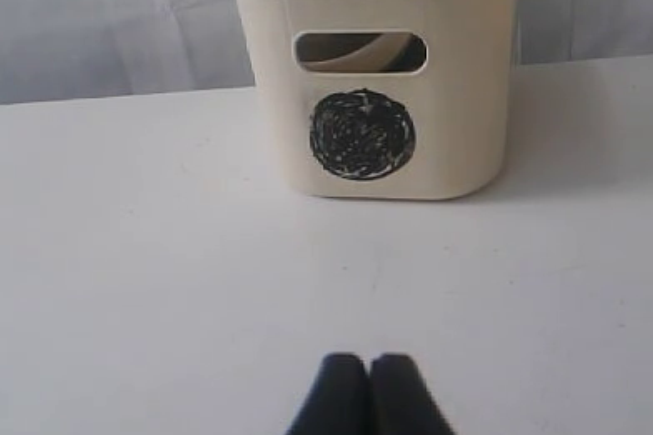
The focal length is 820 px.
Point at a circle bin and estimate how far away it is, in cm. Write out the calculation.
Location: (420, 132)
Opposite edges: (246, 40), (511, 50)
Apparent span = √((511 - 246)² + (50 - 40)²) = 265 px
True span ≈ 15.8 cm
Depth = focal length · true span / apparent span = 820 · 15.8 / 265 = 48.9 cm
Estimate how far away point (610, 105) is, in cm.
62.8
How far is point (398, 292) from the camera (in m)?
0.447
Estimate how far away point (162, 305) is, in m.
0.456
